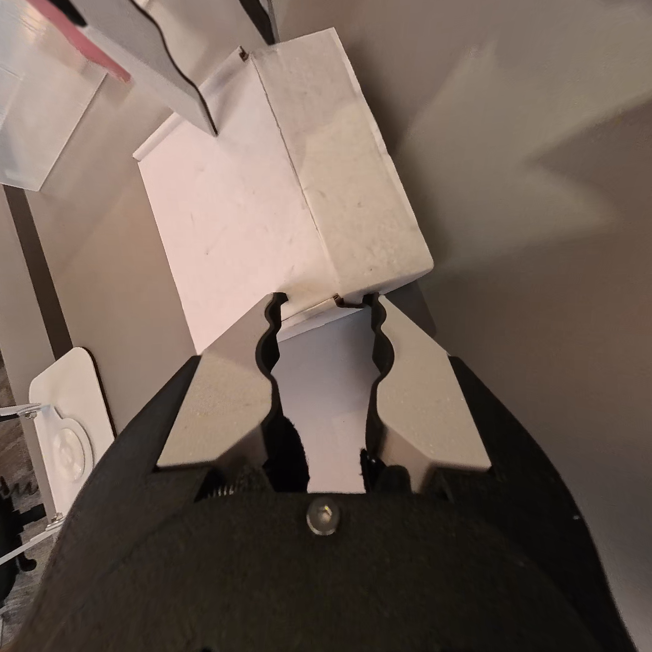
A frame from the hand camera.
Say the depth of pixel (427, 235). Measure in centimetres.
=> 16.7 cm
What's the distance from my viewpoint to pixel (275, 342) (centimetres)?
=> 10.8 cm
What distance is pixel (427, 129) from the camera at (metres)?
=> 0.165 m
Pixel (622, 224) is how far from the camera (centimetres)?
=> 13.1 cm
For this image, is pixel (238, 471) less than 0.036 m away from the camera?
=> no
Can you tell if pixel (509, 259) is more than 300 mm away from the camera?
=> no
